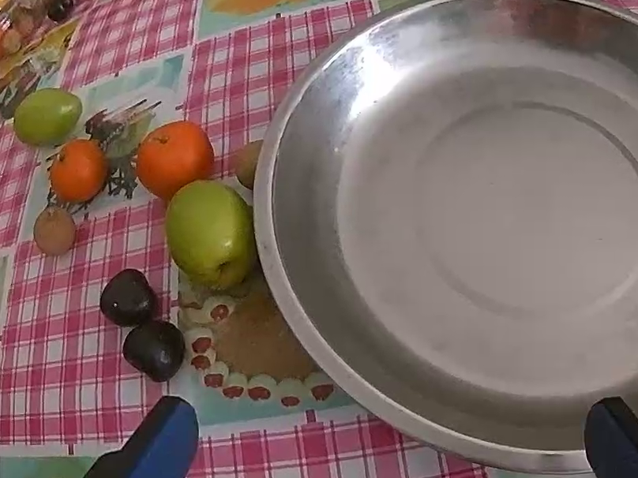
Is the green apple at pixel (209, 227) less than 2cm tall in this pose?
no
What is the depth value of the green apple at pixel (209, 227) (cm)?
around 18.0cm
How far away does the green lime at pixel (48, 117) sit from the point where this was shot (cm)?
around 24.2cm
